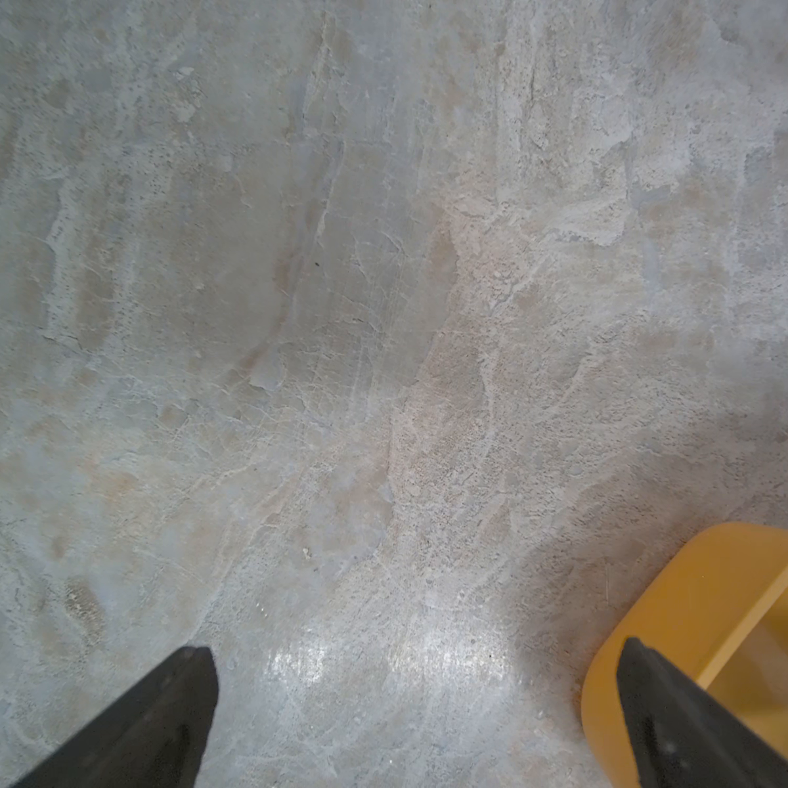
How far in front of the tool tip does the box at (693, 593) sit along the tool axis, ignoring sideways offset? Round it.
about 8 cm
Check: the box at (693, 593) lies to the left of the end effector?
no
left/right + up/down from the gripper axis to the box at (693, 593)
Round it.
right: 12 cm / down: 7 cm
